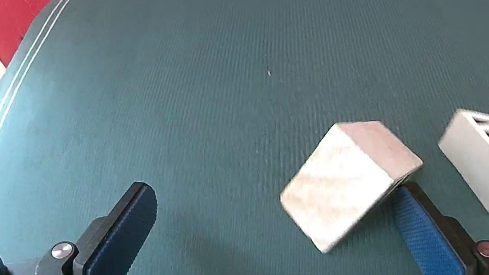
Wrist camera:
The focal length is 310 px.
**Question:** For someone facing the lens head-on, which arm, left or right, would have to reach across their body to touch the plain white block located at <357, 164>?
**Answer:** right

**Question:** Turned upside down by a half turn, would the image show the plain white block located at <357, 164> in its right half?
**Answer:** no

